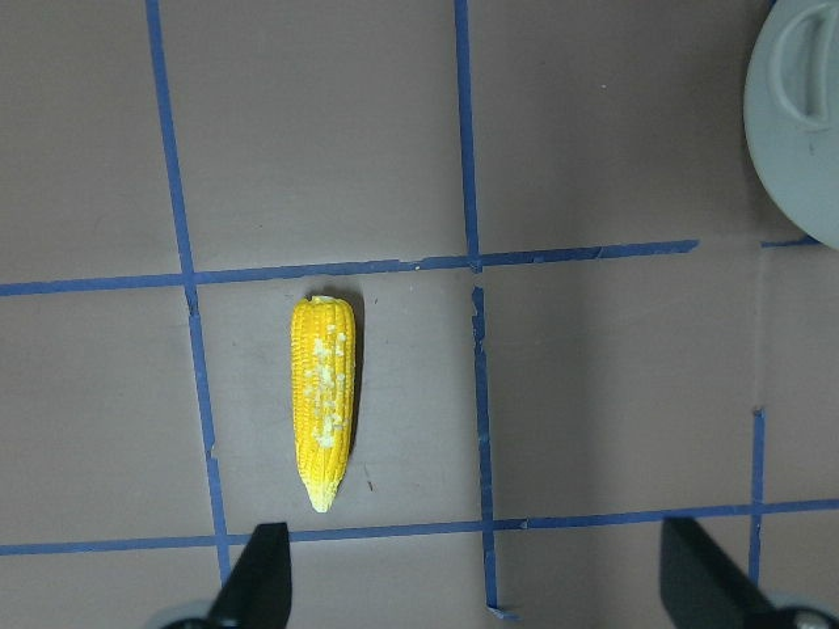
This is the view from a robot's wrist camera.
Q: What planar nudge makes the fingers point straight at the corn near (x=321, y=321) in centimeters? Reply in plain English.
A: It needs 9.3 centimetres left and 1.9 centimetres up.
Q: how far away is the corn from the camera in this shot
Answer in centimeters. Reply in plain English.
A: Approximately 46.8 centimetres.
